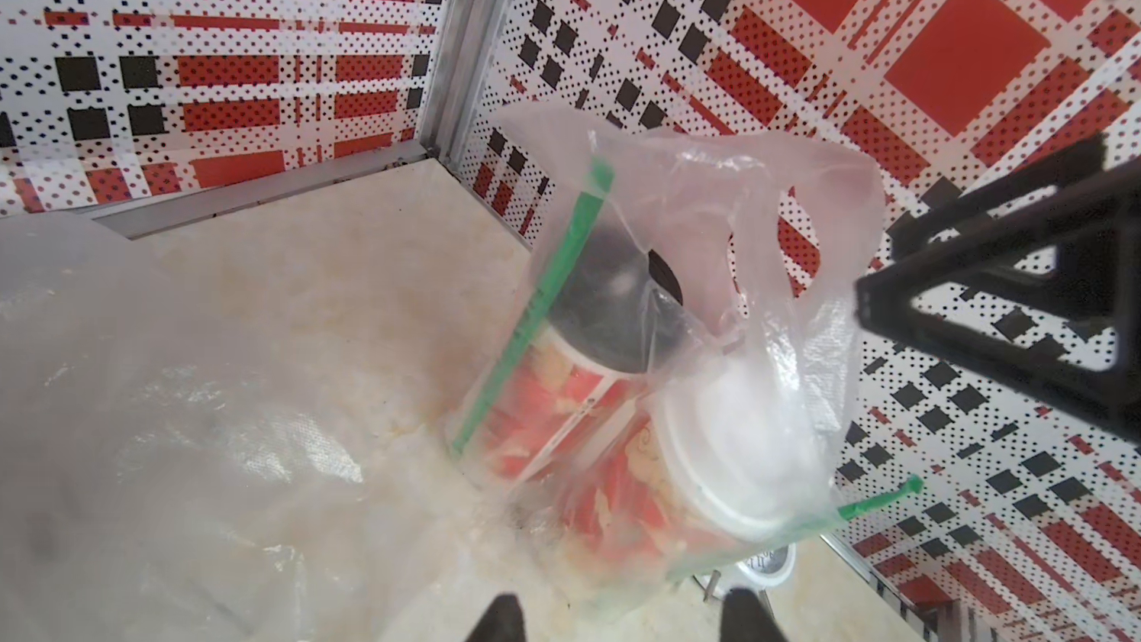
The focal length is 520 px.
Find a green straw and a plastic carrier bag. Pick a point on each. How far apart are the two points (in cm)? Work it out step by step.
Green straw: at (911, 488), depth ≈ 50.2 cm
Plastic carrier bag: at (651, 424), depth ≈ 24.2 cm
Difference across the image ≈ 28.8 cm
Depth difference = 50.2 − 24.2 = 26.0 cm
Straight-line distance = √(difference across the image² + depth difference²) = √(28.8² + 26.0²) = 38.8 cm
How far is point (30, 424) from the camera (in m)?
0.26
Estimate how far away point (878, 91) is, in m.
0.39
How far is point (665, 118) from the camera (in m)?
0.47
